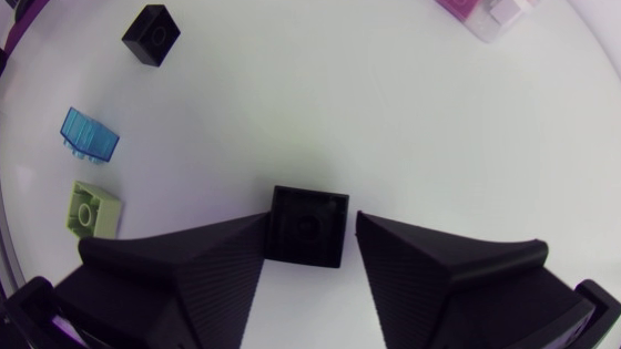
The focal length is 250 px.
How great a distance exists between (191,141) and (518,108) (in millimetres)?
228

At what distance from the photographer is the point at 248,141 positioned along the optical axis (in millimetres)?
131

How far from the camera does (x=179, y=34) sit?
0.470 feet

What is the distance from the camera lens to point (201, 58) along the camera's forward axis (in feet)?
0.460

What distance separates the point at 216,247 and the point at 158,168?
8.9 centimetres

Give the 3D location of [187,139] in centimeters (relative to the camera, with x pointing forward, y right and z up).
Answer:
(13.1, -7.0, 1.9)

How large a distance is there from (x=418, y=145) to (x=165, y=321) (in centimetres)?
13.8

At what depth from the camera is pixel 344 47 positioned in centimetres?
14.2

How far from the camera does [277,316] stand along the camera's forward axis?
0.116 meters

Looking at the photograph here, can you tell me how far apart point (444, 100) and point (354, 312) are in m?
0.135

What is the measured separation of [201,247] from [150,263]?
18mm

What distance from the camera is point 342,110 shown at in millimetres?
135

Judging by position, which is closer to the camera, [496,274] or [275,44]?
[496,274]

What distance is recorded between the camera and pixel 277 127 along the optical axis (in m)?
0.133

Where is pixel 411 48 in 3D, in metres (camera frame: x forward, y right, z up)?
(0.144, 0.068, 0.084)

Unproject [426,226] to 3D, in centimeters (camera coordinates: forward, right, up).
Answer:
(12.5, 6.2, -2.9)

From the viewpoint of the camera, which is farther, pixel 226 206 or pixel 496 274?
pixel 226 206

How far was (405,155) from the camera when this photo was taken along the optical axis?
0.430 feet

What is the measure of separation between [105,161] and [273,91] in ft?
0.398

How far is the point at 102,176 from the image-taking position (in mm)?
126
